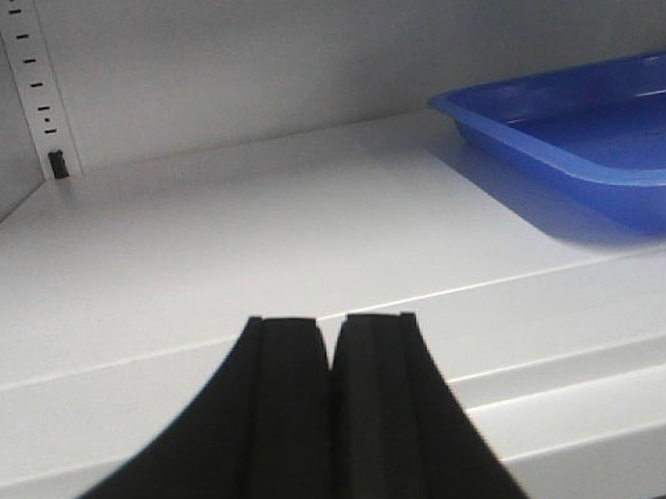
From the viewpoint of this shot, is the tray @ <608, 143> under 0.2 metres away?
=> no
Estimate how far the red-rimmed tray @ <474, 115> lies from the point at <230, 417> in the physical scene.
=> not in the image
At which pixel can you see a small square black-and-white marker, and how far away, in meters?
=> not in the image
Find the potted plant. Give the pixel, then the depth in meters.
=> not visible
